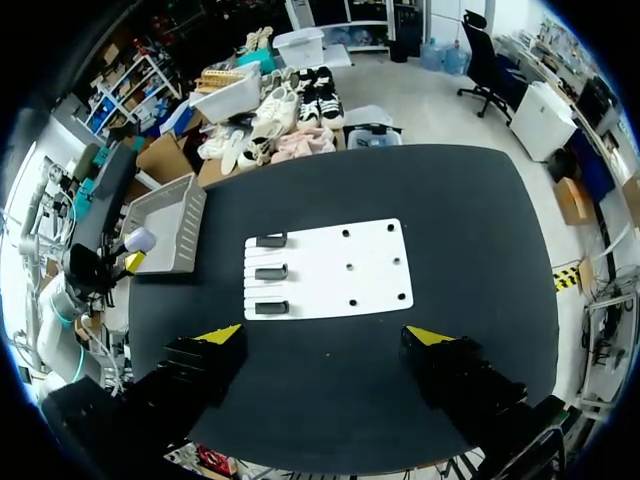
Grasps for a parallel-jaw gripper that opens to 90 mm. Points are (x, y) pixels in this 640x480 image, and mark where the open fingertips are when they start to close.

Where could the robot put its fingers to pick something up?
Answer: [[275, 296], [277, 320]]

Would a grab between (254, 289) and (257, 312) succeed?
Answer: No

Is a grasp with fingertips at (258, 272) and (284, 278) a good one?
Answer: No

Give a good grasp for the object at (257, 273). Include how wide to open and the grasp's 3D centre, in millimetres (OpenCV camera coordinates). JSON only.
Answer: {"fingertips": [[275, 264], [276, 286]], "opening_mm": 41, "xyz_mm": [-86, 43, 368]}

